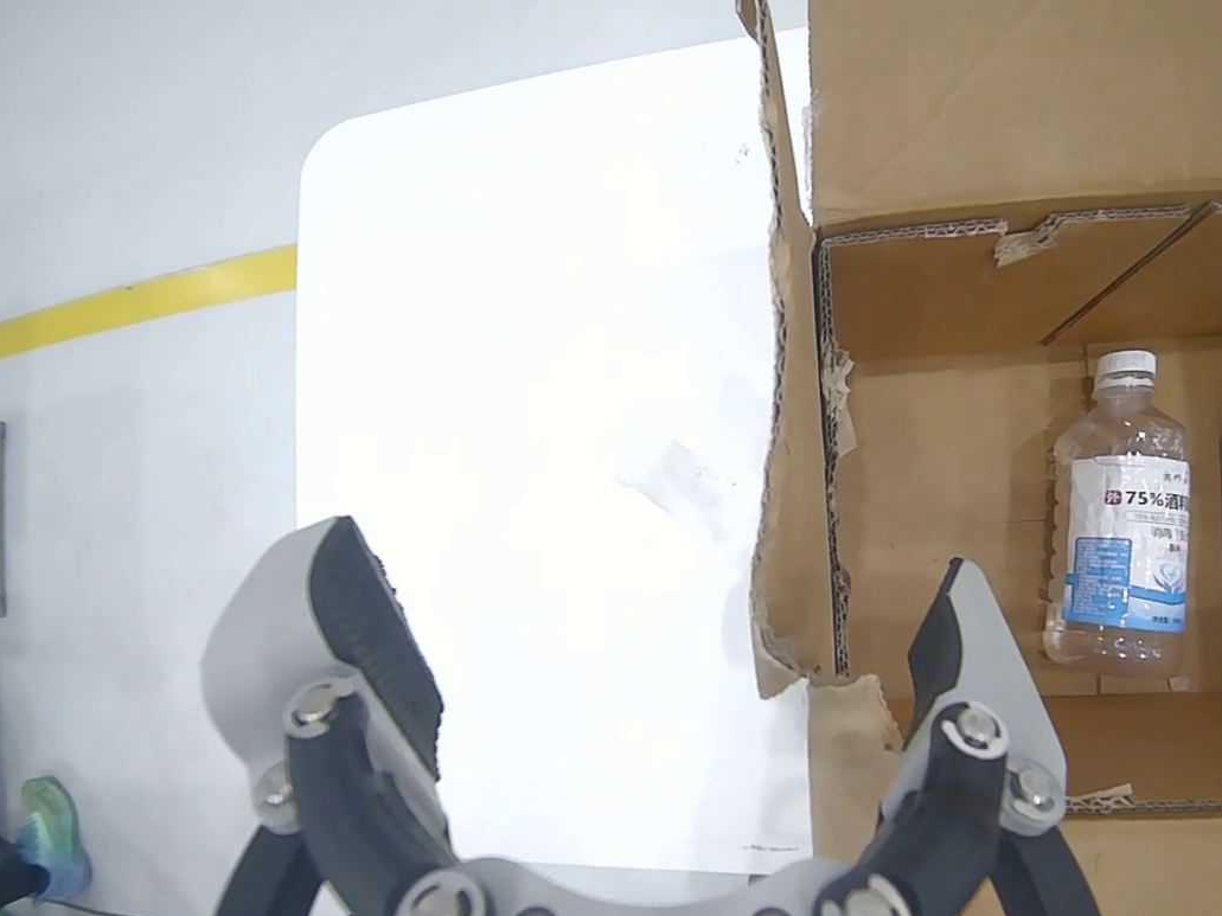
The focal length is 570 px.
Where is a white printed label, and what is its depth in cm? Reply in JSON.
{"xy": [1131, 506], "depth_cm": 29.1}
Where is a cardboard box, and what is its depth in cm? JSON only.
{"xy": [1073, 141], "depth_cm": 20.2}
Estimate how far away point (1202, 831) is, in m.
0.191
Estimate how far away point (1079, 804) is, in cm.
20.8
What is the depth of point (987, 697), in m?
0.090
